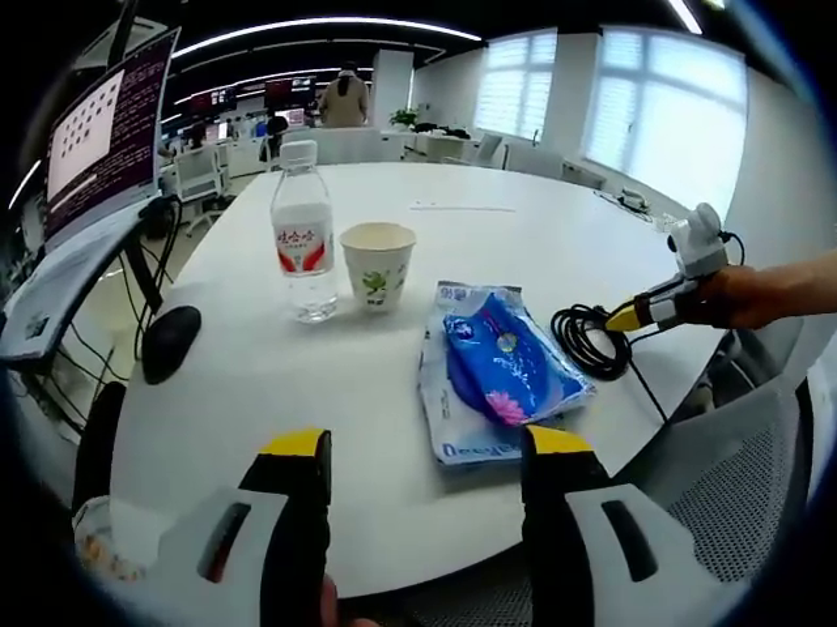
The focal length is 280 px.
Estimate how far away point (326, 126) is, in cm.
211.9
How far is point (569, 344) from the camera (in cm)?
26.9
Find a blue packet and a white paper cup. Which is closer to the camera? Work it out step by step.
Blue packet: at (506, 371), depth ≈ 20.9 cm
White paper cup: at (385, 260), depth ≈ 24.3 cm
Comparison: 20.9 < 24.3
Closer to the camera: blue packet
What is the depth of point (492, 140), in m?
2.30
